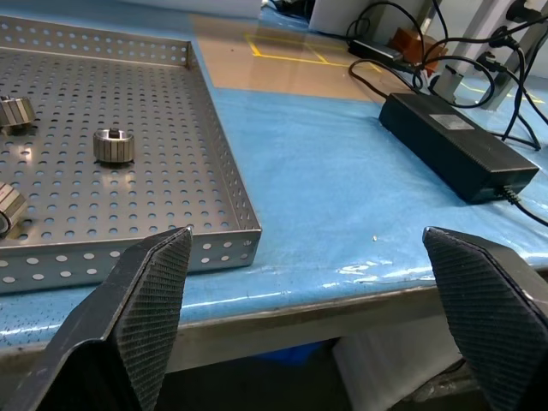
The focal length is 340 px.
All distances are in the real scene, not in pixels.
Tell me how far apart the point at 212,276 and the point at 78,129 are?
22.3cm

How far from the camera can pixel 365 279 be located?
27.5 cm

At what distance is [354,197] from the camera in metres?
0.359

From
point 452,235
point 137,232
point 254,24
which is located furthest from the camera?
point 254,24

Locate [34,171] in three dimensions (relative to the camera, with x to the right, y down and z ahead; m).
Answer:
(-0.198, -0.031, 0.285)

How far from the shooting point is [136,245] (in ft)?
0.280

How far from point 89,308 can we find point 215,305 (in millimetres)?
168

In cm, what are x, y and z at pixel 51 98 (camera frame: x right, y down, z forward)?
(-23.9, -12.3, 37.2)

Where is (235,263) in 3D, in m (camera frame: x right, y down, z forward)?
(-0.022, 0.040, 0.243)

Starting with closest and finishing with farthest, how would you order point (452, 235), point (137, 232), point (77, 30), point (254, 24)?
point (452, 235) → point (137, 232) → point (77, 30) → point (254, 24)

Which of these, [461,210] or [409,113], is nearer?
[461,210]

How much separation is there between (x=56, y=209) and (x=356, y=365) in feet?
2.872

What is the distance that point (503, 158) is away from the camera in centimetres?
40.1

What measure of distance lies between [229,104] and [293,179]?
16.5cm

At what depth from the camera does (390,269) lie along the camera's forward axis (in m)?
0.290

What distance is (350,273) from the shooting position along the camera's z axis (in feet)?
0.908

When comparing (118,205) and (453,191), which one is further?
(453,191)

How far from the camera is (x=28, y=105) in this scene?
31.0cm

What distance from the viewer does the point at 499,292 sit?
7.0 cm

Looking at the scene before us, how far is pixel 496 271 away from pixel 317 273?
20.2cm

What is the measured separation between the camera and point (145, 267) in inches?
2.91

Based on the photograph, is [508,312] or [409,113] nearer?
[508,312]

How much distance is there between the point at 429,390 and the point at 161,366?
1107 mm
